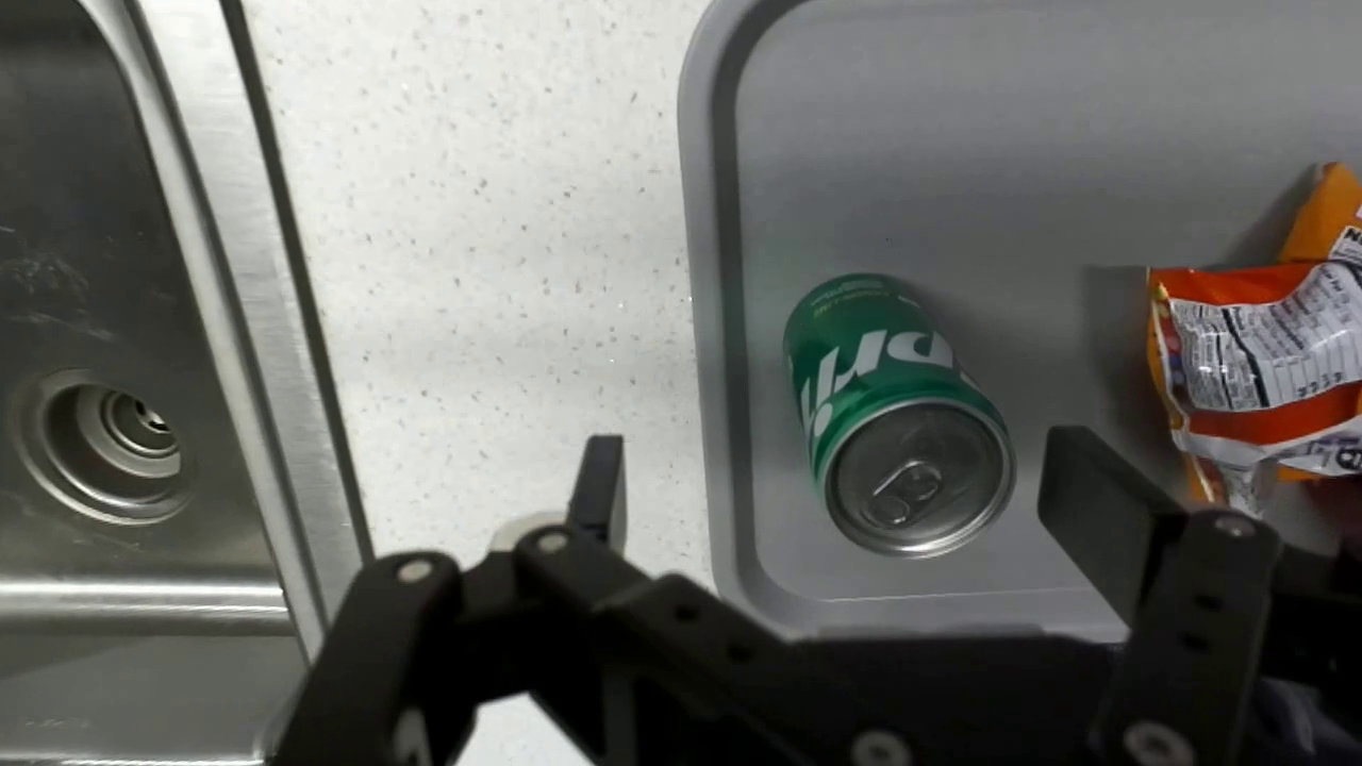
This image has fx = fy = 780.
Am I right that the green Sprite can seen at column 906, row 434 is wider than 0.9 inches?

yes

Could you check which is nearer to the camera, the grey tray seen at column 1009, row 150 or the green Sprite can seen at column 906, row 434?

the green Sprite can

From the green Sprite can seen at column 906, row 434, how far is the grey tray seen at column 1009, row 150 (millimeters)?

130 millimeters

